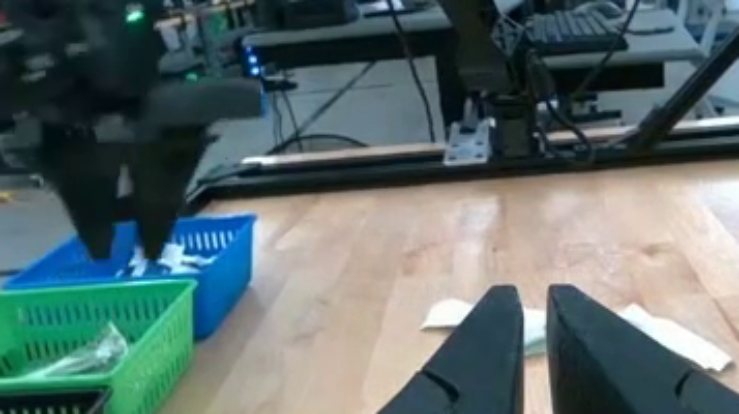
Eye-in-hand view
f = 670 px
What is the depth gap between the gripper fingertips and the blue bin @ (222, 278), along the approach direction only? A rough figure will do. 35 cm
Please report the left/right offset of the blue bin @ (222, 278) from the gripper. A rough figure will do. left by 19 cm
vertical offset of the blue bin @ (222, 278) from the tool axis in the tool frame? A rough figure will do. down by 17 cm
